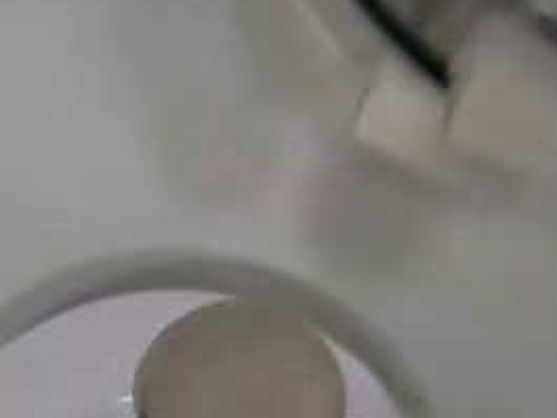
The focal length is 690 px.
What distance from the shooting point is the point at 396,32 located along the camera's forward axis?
0.934 ft

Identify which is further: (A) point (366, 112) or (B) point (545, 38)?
(A) point (366, 112)

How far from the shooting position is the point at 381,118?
0.298 meters

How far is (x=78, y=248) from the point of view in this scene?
1.278ft

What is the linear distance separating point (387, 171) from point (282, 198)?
7.1 cm

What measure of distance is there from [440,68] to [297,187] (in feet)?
0.519

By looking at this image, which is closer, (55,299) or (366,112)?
(366,112)

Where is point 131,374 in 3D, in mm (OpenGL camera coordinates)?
(-83, -93, -375)

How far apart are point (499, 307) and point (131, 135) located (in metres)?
0.255

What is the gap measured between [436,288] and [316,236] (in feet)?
0.277

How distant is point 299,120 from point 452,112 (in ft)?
0.646

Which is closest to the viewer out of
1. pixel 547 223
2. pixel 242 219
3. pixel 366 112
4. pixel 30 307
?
pixel 366 112

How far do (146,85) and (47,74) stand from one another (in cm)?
5.8

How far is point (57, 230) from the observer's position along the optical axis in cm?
38.8

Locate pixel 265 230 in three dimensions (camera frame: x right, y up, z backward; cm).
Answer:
(-0.9, -1.3, -42.0)

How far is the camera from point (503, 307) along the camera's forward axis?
0.452 m

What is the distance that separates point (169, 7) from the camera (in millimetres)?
425

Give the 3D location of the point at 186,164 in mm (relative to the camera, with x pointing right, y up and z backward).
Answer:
(-56, 26, -413)

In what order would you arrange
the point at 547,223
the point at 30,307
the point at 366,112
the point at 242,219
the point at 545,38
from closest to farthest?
the point at 545,38, the point at 366,112, the point at 30,307, the point at 242,219, the point at 547,223

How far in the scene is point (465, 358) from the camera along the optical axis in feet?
1.445

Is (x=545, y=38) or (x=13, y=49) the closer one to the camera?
(x=545, y=38)

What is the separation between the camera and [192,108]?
1.375 feet

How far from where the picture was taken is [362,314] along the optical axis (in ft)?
1.403
